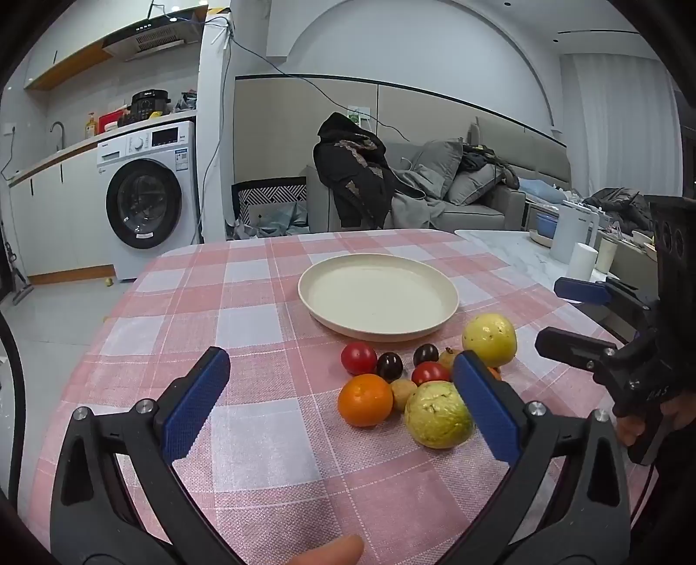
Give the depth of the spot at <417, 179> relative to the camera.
Approx. 1.406 m.
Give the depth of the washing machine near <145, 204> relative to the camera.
Approx. 1.216 m.
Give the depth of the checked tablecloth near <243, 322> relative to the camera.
Approx. 0.282 m.
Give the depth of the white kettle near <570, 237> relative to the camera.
Approx. 0.720 m.
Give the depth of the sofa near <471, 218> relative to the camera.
Approx. 1.462 m.
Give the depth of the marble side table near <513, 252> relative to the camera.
Approx. 0.832 m.
